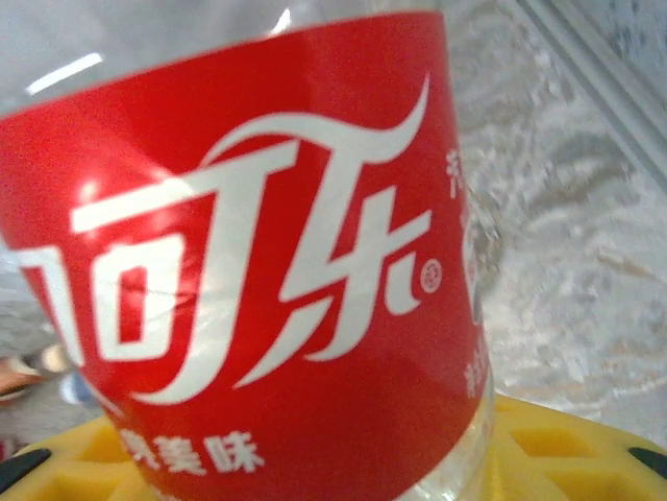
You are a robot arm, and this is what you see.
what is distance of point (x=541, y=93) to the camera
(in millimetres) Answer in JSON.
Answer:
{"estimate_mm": 412}
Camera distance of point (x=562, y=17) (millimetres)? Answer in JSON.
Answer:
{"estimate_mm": 452}
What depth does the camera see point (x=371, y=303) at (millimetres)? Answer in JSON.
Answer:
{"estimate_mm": 55}
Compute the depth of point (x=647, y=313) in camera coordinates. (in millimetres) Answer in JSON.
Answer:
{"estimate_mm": 322}
